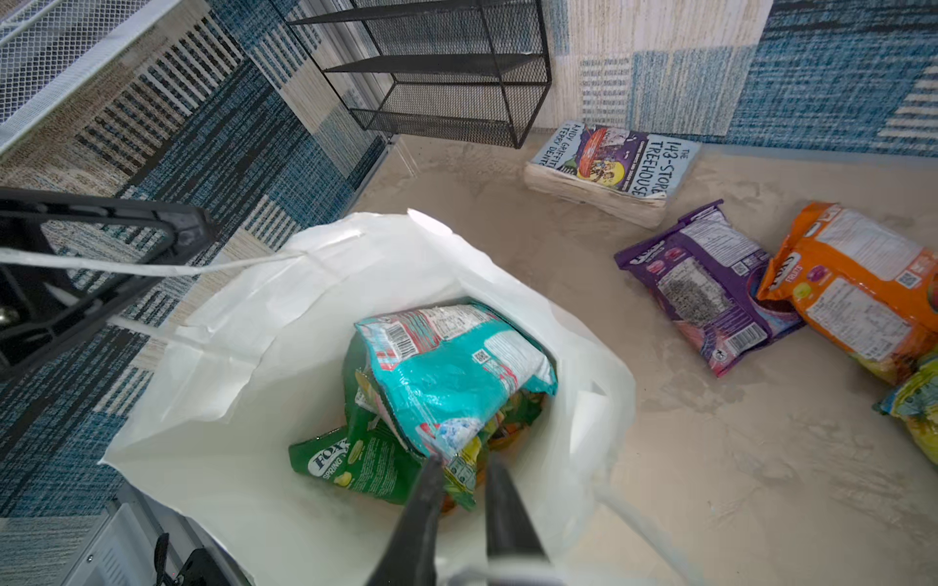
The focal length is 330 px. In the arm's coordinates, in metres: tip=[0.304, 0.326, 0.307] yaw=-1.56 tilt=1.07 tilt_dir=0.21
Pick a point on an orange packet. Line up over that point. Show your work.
Orange packet: pixel (855, 275)
Going straight down, the gripper lands at: (559, 501)
Offset right in the image ~ 0.293 m
Offset up in the image ~ 0.161 m
Image right, in the arm's axes = (cos(yaw), sin(yaw)) = (cos(-1.56), sin(-1.56)) = (0.011, -1.000)
Image up, in the arm's axes = (-sin(yaw), cos(yaw)) = (1.000, 0.011)
Move = offset right * image right + offset up * image up = 0.293 * (0.011, -1.000) + 0.161 * (1.000, 0.011) = (0.164, -0.291) m
Goal = tip + move = (0.304, 0.326) + (0.164, -0.291) = (0.468, 0.035) m
Length of the move = sqrt(0.164**2 + (-0.291)**2) = 0.334 m
Already lined up (within 0.02 m)? 0.334 >= 0.02, so no
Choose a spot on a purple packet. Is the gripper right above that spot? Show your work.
Purple packet: pixel (698, 265)
Going straight down, the gripper lands at: (559, 501)
Offset right in the image ~ 0.179 m
Offset up in the image ~ 0.197 m
Image right, in the arm's axes = (cos(yaw), sin(yaw)) = (cos(-1.56), sin(-1.56)) = (0.011, -1.000)
Image up, in the arm's axes = (-sin(yaw), cos(yaw)) = (1.000, 0.011)
Move = offset right * image right + offset up * image up = 0.179 * (0.011, -1.000) + 0.197 * (1.000, 0.011) = (0.199, -0.177) m
Goal = tip + move = (0.304, 0.326) + (0.199, -0.177) = (0.503, 0.149) m
Length of the move = sqrt(0.199**2 + (-0.177)**2) = 0.266 m
Lined up (within 0.02 m)? 0.266 >= 0.02, so no
